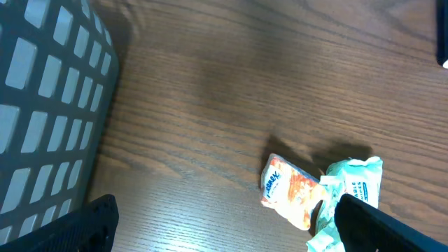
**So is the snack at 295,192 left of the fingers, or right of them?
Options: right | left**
right

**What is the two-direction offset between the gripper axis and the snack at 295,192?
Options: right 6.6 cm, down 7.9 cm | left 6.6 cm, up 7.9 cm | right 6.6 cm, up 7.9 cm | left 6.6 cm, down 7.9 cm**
right 6.6 cm, down 7.9 cm

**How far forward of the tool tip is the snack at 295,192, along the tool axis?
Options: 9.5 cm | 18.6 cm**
9.5 cm

